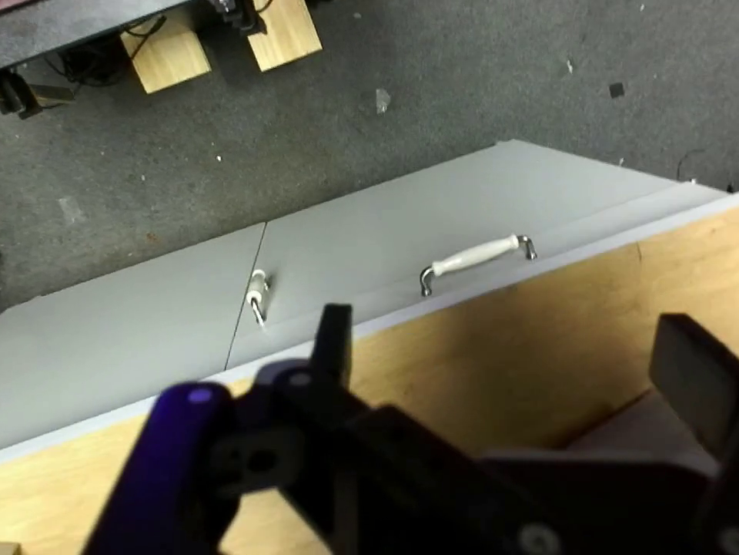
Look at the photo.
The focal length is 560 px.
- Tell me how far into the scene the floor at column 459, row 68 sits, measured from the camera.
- 113.2 cm.
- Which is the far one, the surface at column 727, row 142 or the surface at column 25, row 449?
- The surface at column 727, row 142.
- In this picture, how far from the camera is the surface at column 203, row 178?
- 114.9 cm.
